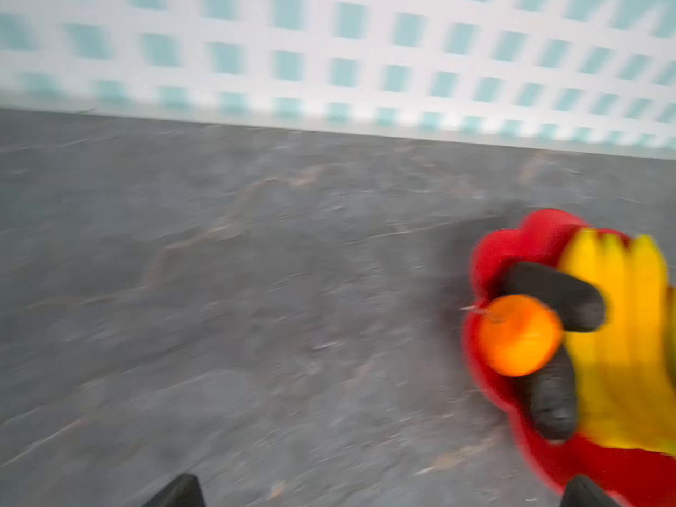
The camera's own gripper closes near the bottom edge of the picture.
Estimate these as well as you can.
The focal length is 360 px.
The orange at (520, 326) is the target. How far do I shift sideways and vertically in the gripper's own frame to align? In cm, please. right: 11.2 and down: 5.7
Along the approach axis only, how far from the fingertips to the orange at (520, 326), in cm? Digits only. 17.2
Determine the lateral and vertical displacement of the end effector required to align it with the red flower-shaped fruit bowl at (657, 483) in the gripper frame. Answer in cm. right: 21.7 and down: 15.8
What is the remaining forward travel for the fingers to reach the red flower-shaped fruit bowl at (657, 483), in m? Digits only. 0.122
